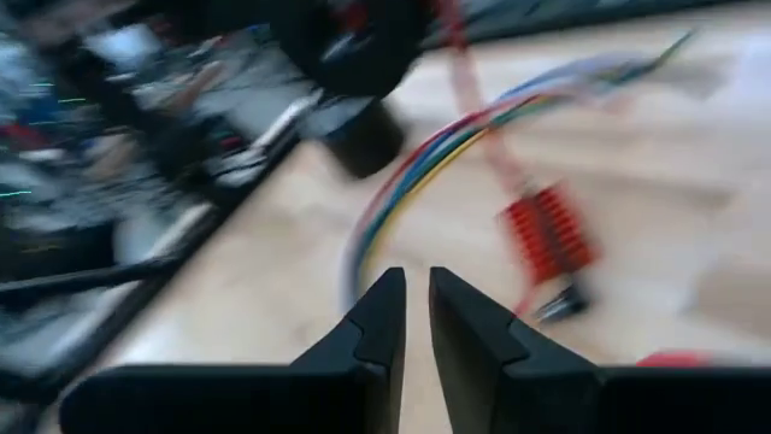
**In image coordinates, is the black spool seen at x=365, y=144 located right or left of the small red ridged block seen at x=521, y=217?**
left

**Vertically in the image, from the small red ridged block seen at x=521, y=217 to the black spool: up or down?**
up

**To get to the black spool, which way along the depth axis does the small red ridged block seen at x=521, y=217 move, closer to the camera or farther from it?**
farther

